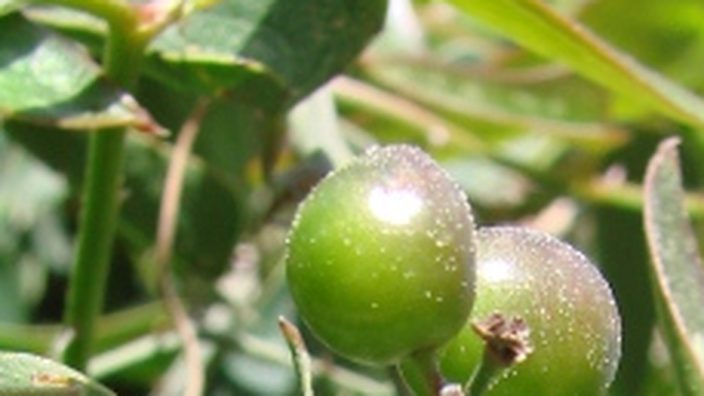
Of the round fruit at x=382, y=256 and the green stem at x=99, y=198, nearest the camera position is the round fruit.
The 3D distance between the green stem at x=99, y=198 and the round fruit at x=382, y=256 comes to 3 centimetres.
